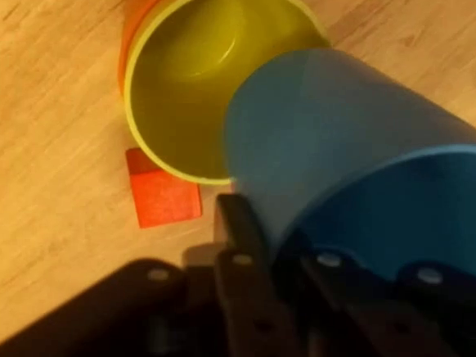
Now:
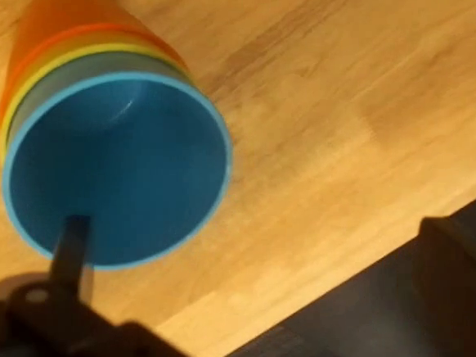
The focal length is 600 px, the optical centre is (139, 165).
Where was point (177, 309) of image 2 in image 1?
hidden
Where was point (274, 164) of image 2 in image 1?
hidden
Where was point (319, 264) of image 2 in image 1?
hidden
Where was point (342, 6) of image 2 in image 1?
out of view
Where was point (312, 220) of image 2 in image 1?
hidden
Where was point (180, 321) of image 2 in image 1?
hidden
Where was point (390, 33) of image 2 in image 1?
out of view
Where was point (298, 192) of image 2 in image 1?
hidden
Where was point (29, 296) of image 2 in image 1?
on the gripper
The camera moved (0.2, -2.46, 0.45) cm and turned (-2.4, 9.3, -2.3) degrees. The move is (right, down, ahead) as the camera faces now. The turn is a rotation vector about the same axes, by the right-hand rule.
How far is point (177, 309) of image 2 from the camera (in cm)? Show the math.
In image 1: hidden, so can't triangulate
Depth by eye ~ 43.0 cm
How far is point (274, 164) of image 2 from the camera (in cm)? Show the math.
In image 1: hidden, so can't triangulate
Depth by eye ~ 37.5 cm
